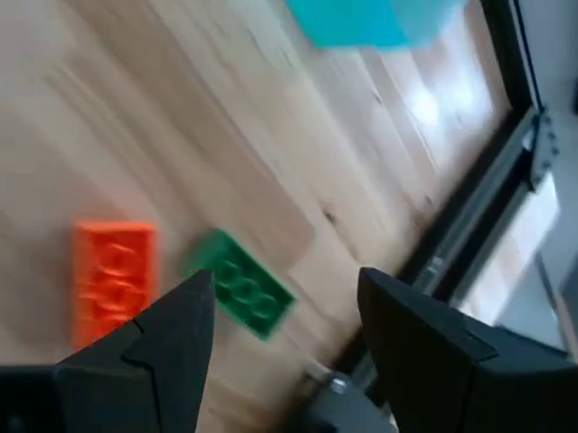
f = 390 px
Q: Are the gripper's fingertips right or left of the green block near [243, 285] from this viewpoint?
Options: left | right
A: right
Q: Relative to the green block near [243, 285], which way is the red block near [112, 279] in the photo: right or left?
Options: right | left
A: left
